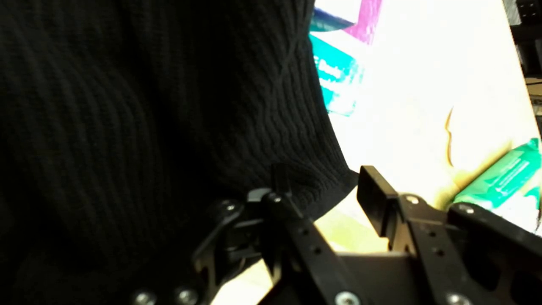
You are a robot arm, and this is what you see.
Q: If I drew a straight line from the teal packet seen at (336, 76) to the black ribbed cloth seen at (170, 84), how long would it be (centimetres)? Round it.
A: approx 12 centimetres
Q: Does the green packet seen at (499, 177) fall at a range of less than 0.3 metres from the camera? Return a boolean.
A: False
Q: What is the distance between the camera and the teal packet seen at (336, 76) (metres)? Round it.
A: 0.20 metres or so.
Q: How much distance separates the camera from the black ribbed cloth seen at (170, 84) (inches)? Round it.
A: It's about 5 inches away.
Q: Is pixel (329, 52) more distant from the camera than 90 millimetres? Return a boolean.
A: True
